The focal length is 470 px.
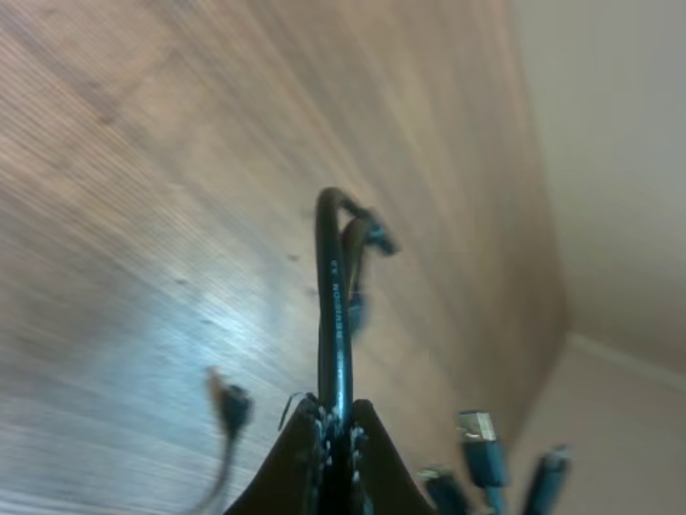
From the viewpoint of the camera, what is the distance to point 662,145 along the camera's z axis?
0.47 meters

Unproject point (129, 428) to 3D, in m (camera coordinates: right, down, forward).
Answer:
(-0.125, 0.100, 0.269)

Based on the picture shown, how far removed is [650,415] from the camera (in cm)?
84.1

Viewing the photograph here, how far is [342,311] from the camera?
10.3 cm

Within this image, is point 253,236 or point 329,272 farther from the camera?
point 253,236

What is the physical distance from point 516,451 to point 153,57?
938mm

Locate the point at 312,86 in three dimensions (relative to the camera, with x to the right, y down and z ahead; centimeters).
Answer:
(-2.0, -11.0, 29.9)

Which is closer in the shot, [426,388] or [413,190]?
[413,190]

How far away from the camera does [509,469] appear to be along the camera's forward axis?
0.89 m

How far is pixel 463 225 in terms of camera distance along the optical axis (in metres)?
0.50

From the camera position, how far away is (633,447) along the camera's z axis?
0.83 metres

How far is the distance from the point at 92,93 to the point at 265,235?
12.9 cm

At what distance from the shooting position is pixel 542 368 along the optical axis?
885 millimetres

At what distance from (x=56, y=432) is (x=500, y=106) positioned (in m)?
0.47

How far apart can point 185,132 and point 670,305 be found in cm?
74.2

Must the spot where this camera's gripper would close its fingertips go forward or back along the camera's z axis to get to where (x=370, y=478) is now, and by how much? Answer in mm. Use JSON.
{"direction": "back", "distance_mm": 33}

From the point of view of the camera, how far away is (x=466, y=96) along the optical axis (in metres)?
0.43

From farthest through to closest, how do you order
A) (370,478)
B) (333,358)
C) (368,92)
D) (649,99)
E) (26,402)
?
(649,99), (368,92), (26,402), (333,358), (370,478)

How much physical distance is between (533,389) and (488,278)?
1.375 ft

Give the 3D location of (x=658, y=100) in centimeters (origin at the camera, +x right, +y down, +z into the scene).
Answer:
(29.8, -14.8, 43.8)

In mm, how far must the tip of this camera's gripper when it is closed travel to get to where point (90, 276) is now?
184

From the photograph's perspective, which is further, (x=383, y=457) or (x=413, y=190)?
(x=413, y=190)

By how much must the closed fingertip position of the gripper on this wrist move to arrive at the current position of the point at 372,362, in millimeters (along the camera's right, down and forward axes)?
(30, 66, 347)

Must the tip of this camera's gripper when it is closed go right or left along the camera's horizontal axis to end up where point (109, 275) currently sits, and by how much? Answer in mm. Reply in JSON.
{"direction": "left", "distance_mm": 118}

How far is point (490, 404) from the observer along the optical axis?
727 millimetres

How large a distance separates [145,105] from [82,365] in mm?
137

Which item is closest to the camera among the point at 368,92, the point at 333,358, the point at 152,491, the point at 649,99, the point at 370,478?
the point at 370,478
